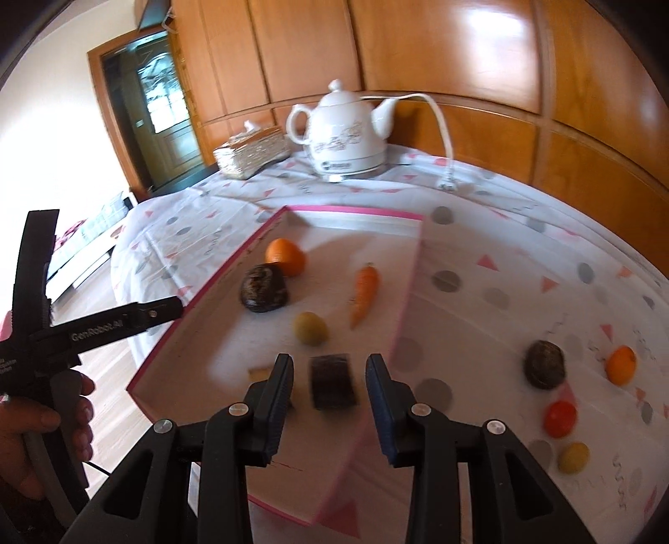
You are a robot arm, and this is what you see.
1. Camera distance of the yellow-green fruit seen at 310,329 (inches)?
Roughly 7.5 inches.
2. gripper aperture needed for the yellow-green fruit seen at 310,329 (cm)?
Looks like 2.5 centimetres.
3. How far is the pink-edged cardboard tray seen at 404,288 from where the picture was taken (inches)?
Close to 9.0 inches.
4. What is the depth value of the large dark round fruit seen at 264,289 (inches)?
It's about 8.6 inches away.
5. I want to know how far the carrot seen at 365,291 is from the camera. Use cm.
21.6 centimetres from the camera.
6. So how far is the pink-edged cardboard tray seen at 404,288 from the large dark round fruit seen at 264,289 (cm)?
Straight line: 12.6 centimetres.
